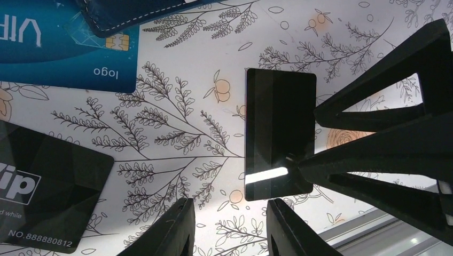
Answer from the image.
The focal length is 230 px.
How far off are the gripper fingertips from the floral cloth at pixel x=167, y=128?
6.1 cm away.
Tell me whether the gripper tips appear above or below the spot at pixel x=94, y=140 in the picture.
In the picture, the gripper tips are below the spot at pixel x=94, y=140.
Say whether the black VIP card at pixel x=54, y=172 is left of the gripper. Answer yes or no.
Yes.
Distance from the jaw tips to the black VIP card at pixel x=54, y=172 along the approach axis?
Close to 2.1 cm.
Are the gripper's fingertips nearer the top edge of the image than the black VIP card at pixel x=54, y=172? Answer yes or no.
No.
